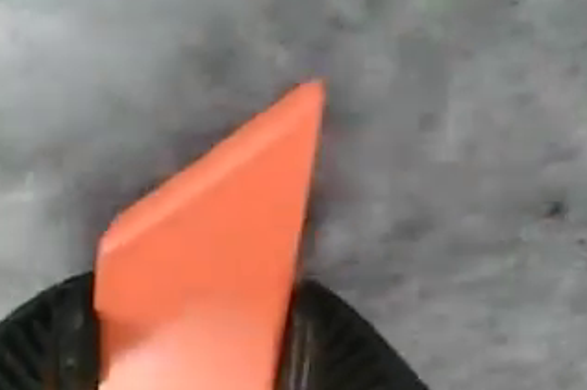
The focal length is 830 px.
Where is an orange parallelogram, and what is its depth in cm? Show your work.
Pixel: (197, 263)
Endpoints: (94, 283), (286, 317)
Size in pixels = sqrt((286 - 94)**2 + (317 - 283)**2) = 195 px
Physical size ~ 2.6 cm
Distance = focal length * physical size / size in pixels = 830 * 2.6 / 195 = 11.1 cm
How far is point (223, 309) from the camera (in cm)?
11.2
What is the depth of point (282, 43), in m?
0.105
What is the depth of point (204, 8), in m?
0.103
